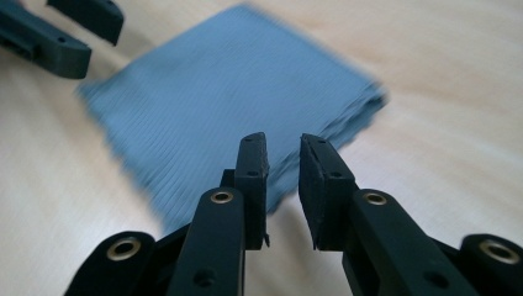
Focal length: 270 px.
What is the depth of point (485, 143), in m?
0.134
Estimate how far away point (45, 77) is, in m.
0.180
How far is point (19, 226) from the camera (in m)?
0.126
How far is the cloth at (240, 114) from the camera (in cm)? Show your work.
Physical span ~ 13.8 cm
Edge pixels: (131, 171), (341, 62)
Apparent span = sqrt((341 - 131)**2 + (171 - 62)**2) = 237 px
Depth = focal length * physical span / apparent span = 270 * 13.8 / 237 = 15.7 cm
